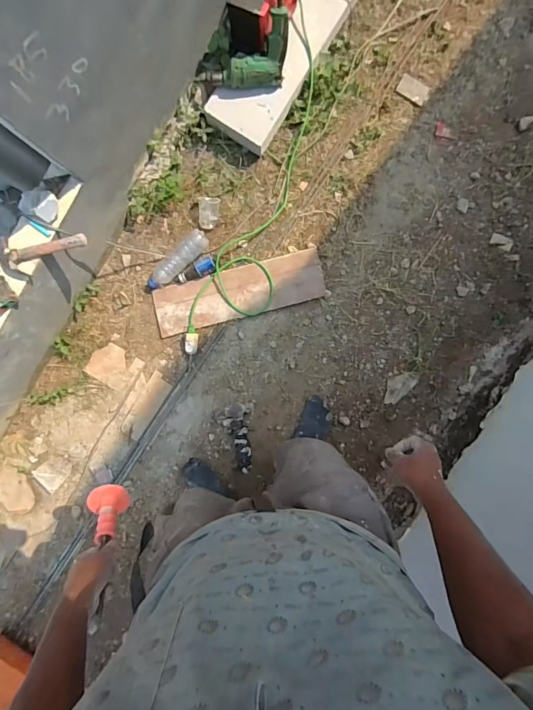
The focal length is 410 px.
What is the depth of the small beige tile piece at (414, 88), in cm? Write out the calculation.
Opposite edges: (399, 81), (427, 99)
Physical size ≈ 10.3 cm
Size in pixels = sqrt((427 - 399)^2 + (99 - 81)^2) = 33 px
Distance from the camera = focal length * physical size / size in pixels = 410 * 10.3 / 33 = 128.0 cm
